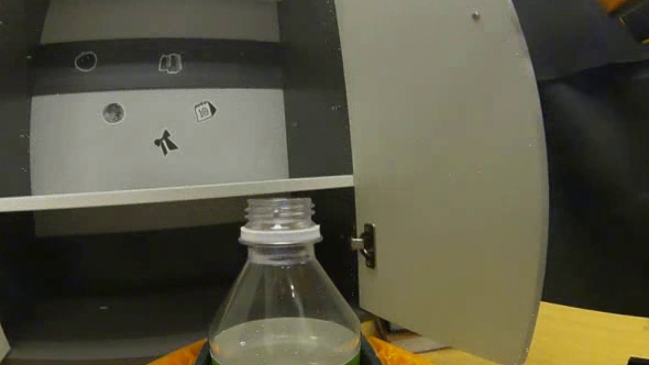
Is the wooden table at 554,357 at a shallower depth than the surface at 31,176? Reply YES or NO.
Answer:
YES
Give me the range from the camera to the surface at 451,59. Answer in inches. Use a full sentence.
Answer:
The estimated depth of the surface at 451,59 from the camera is 11.5 in.
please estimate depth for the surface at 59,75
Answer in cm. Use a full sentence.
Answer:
The distance between the lens and the surface at 59,75 is 48.0 cm.
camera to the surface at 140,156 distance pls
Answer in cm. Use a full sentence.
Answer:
The camera sees the surface at 140,156 at a depth of 57.0 cm.
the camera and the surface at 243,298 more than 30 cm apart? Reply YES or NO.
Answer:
NO
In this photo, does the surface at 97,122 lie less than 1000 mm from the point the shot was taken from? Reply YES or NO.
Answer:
YES
